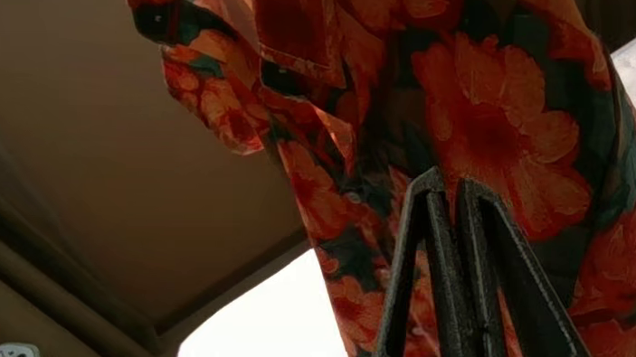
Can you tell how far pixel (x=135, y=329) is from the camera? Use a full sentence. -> As far as I can tell, pixel (x=135, y=329) is 1.76 meters from the camera.
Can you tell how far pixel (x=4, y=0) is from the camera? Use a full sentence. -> As far as I can tell, pixel (x=4, y=0) is 1.32 meters from the camera.
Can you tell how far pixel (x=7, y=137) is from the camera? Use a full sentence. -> As far as I can tell, pixel (x=7, y=137) is 1.42 meters from the camera.
